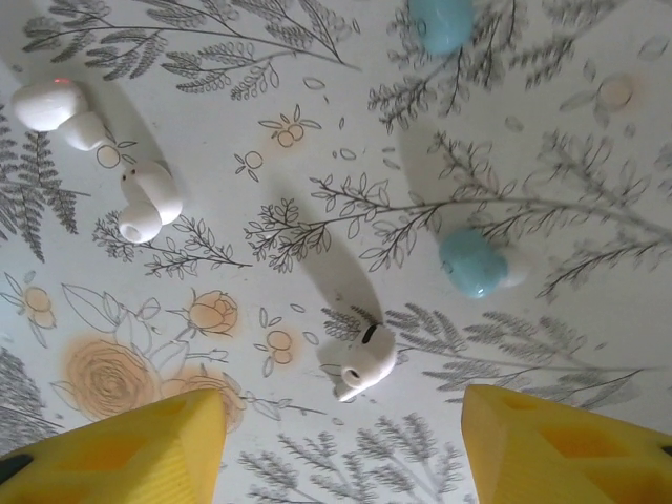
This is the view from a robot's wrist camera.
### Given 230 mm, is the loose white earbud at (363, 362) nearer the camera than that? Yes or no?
Yes.

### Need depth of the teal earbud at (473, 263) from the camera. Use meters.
0.119 m.

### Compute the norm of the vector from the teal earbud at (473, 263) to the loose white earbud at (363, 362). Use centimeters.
4.5 cm.

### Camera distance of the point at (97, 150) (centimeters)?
14.0 cm.

